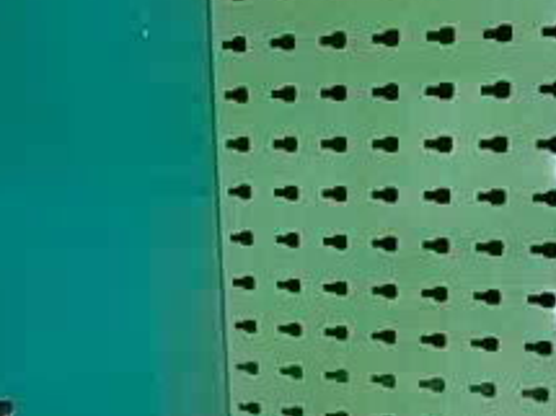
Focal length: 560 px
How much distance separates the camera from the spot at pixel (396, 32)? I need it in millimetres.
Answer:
Looks like 523 mm.
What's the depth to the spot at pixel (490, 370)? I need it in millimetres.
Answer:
It's 572 mm away.
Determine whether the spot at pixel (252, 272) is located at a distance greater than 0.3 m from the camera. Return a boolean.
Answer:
true
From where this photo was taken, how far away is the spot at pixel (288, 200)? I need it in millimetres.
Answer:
Depth: 583 mm.
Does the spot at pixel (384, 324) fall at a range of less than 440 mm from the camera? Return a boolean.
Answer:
false
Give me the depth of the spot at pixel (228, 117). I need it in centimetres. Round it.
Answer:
Estimated at 58 cm.
